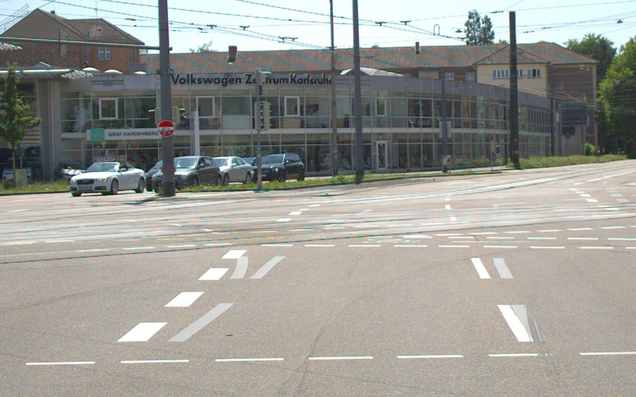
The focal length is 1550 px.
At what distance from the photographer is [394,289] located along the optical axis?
1757cm

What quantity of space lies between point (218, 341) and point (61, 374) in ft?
6.96

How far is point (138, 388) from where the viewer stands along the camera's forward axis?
1036cm

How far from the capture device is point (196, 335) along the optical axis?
1365cm

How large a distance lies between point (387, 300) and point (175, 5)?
4067cm

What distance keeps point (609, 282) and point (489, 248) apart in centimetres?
535

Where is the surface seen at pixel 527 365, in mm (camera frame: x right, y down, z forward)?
(1561, 1232, 11466)

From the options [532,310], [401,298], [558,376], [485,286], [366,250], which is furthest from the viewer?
[366,250]

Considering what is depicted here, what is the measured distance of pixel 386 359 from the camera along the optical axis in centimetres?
1179

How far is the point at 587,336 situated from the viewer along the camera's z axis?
43.6ft

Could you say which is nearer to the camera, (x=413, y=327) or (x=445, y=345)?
(x=445, y=345)

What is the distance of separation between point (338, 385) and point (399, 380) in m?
0.53

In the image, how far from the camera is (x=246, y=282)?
60.3 feet

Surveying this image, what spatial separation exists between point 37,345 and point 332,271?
24.2 ft

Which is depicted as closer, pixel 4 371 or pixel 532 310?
pixel 4 371

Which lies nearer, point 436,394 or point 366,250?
point 436,394

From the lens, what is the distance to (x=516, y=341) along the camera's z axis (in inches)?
512

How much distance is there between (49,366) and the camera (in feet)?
37.9

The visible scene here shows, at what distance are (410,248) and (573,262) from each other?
3.21 meters

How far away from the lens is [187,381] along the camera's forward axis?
1068cm

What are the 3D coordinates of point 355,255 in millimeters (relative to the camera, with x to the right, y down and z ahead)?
(530, 810, 22109)

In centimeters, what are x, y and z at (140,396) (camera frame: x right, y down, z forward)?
(-115, 127, 1007)

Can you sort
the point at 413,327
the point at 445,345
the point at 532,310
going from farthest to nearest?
1. the point at 532,310
2. the point at 413,327
3. the point at 445,345
